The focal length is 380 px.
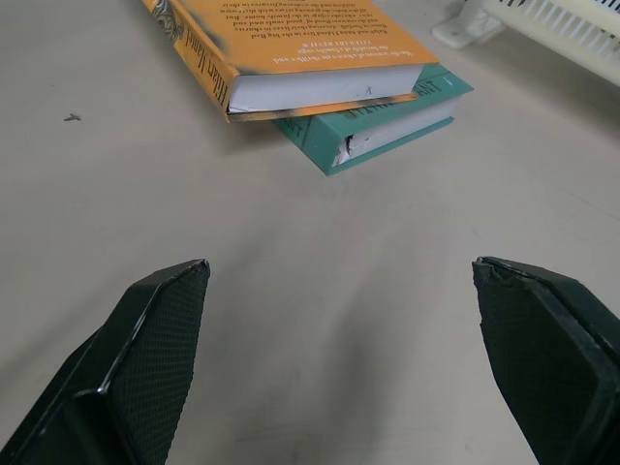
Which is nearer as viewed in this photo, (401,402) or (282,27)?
(401,402)

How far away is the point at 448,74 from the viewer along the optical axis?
12.90 inches

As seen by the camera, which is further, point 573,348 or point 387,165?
point 387,165

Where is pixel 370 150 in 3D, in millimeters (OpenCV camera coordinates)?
(47, -58, 273)

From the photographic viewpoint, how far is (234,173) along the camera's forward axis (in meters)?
0.234

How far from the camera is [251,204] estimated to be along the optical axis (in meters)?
0.220

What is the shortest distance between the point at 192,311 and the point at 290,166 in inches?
6.87

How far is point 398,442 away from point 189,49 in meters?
0.223

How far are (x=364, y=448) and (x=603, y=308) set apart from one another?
10.7 cm

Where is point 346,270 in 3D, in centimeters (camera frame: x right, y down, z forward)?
(2.2, 2.0, 20.1)

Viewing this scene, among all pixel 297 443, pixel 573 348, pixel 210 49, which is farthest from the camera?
pixel 210 49

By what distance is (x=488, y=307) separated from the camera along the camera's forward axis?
0.091 metres

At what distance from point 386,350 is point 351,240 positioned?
6.9cm

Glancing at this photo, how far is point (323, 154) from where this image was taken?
0.816 feet

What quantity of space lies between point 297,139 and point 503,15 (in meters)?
0.326

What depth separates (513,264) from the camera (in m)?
0.085

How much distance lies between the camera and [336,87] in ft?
0.748

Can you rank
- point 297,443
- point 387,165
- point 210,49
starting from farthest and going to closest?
point 387,165
point 210,49
point 297,443

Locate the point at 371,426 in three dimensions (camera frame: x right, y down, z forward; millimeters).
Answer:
(26, 76, 149)

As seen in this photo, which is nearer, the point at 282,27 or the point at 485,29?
the point at 282,27

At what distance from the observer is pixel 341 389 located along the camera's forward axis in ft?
0.511

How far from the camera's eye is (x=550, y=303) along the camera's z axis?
0.069 meters

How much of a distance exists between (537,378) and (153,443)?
71 mm
